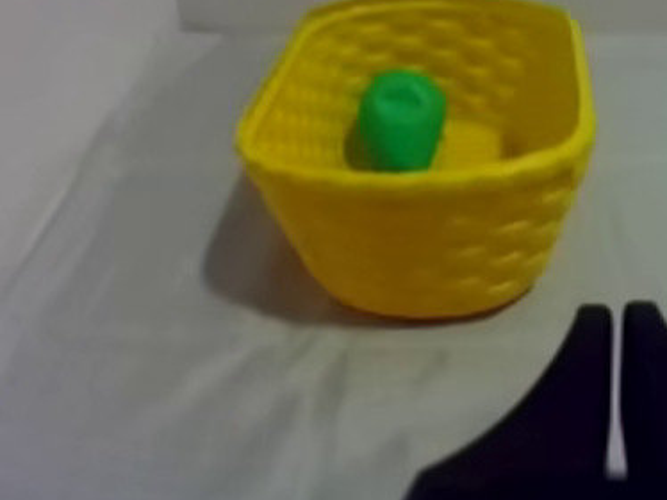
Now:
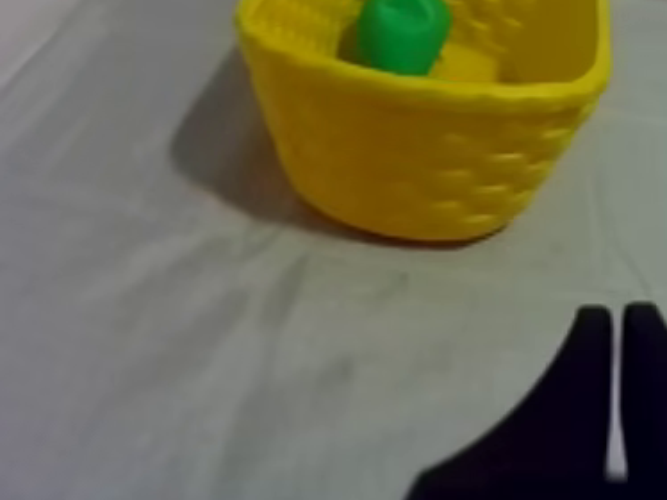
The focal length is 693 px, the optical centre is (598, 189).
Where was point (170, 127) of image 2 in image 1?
[199, 252]
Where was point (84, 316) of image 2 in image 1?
[150, 442]
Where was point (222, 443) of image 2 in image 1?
out of view
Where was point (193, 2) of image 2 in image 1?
[200, 128]
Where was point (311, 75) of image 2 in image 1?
[315, 187]
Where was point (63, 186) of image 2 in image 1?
[109, 324]
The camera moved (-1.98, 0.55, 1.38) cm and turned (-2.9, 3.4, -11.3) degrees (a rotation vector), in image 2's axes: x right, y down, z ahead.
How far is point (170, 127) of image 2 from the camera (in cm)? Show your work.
Same point in image 1: (199, 252)
Lens distortion: too large to triangulate
Depth by eye: about 36.8 cm
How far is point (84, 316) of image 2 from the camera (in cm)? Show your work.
Same point in image 1: (150, 442)
Lens distortion: too large to triangulate
Depth by eye: about 26.1 cm
